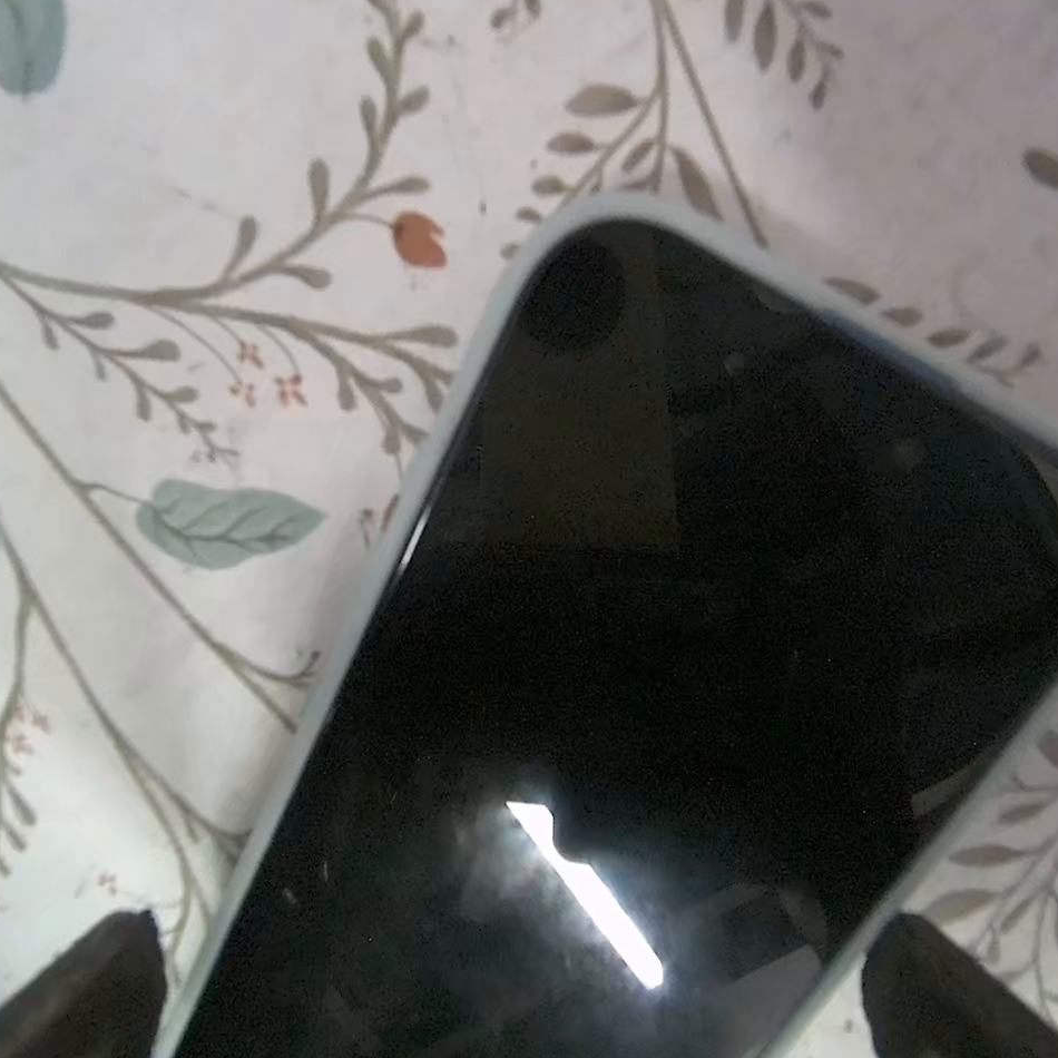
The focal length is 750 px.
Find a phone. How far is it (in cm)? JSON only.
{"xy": [748, 581], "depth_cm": 8.4}
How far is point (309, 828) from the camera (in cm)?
9.6
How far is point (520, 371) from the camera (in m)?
0.082
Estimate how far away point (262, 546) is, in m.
0.096
